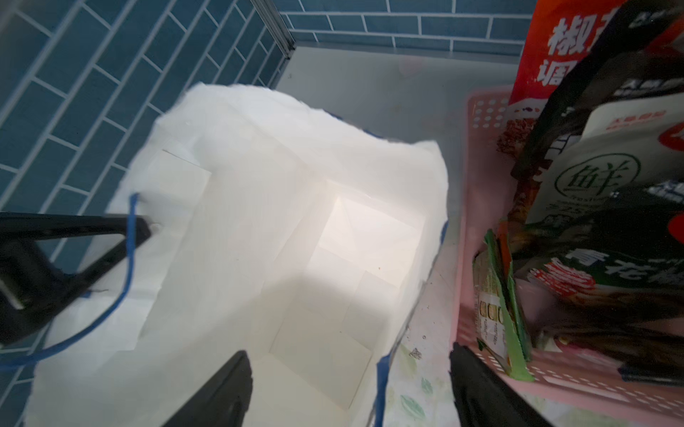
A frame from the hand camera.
Input: I need to know which is nearer the camera, pixel (313,80) or pixel (487,285). Format: JSON
Output: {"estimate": "pixel (487,285)"}
Input: Is pixel (492,312) less than 10 cm away from where the picture was taken? Format: JSON
Output: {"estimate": false}
Input: At which pixel can you see any condiment packets, and how far away, in cm? Format: JSON
Output: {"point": [592, 184], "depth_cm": 19.2}
